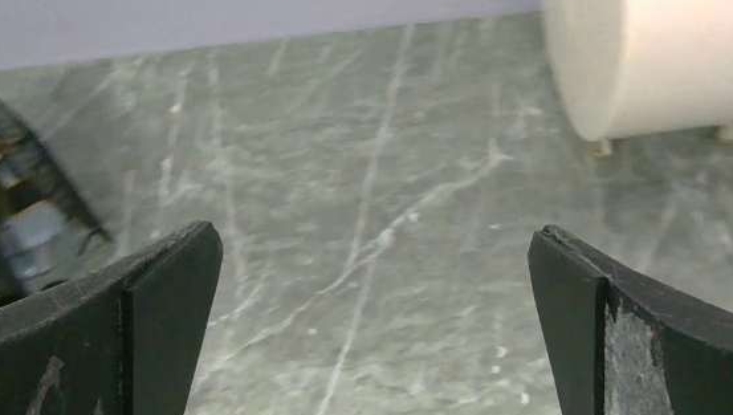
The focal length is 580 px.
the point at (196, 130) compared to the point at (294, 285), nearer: the point at (294, 285)
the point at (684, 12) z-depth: 14.4 in
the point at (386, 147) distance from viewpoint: 23.5 in
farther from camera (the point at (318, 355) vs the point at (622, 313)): the point at (318, 355)
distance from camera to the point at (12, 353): 2.9 in
